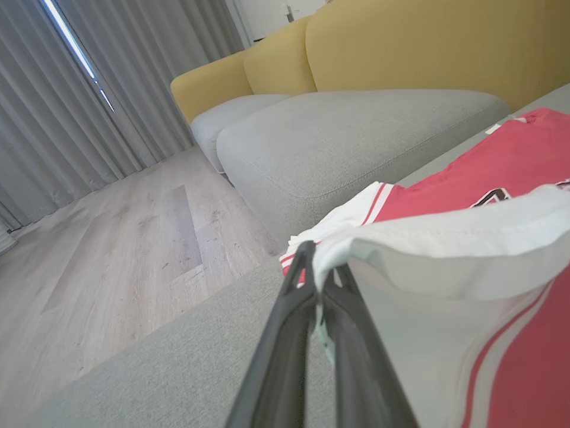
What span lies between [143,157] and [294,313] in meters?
3.530

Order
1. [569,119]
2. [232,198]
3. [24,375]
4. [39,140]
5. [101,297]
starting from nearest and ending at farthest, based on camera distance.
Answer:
1. [569,119]
2. [24,375]
3. [101,297]
4. [232,198]
5. [39,140]

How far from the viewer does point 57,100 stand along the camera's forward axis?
111.81 inches

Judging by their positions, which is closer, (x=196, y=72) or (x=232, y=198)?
(x=232, y=198)

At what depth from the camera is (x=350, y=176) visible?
513 mm

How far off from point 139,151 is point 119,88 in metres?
0.611

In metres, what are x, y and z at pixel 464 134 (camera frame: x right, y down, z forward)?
(0.355, -0.160, 0.542)

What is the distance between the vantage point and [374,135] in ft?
1.898

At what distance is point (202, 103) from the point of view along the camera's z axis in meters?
2.460

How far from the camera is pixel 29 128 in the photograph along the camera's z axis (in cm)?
283.1

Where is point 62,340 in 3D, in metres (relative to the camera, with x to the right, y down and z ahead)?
(-0.772, 0.440, 1.042)

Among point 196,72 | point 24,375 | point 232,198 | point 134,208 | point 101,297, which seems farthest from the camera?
point 196,72

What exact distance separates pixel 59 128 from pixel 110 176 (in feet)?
1.931

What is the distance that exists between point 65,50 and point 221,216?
8.351ft

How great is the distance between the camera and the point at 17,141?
2827 millimetres

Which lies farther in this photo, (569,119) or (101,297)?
(101,297)

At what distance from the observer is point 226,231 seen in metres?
1.275

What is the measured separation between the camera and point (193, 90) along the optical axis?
2.418 meters

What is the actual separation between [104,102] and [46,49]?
583 millimetres

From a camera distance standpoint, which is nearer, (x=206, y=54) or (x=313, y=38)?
(x=313, y=38)

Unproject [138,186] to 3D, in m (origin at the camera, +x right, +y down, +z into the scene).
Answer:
(-1.245, -0.228, 2.618)

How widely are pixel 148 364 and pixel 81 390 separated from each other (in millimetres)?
80

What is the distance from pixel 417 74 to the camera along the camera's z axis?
0.838m
